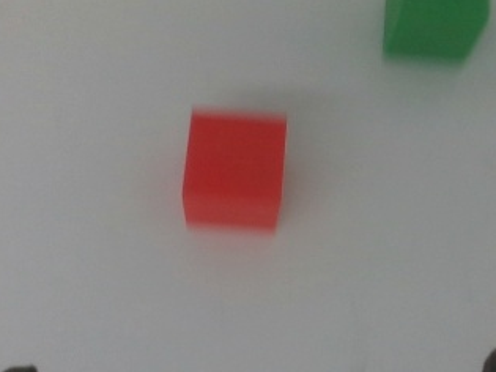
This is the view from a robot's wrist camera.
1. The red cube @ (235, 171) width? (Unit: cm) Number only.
4.9
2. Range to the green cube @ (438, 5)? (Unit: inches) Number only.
15.1
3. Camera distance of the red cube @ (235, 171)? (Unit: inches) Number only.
13.8
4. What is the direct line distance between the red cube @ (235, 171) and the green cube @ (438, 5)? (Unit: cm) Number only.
14.6
